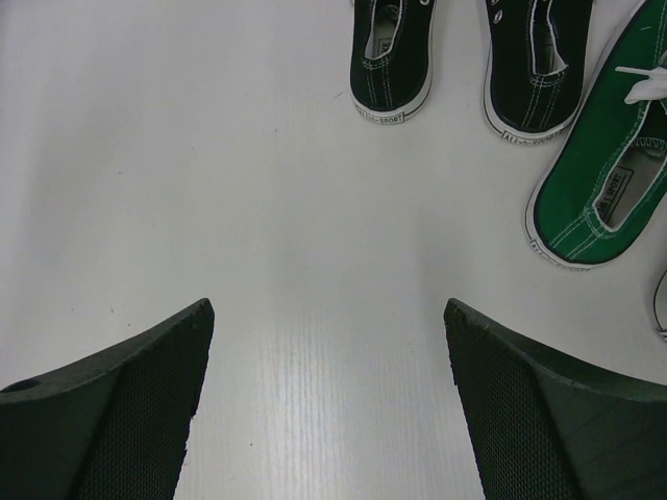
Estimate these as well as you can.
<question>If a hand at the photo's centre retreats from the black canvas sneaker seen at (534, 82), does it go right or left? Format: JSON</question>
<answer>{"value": "left"}</answer>
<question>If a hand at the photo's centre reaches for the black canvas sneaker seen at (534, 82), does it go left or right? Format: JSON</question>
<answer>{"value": "right"}</answer>
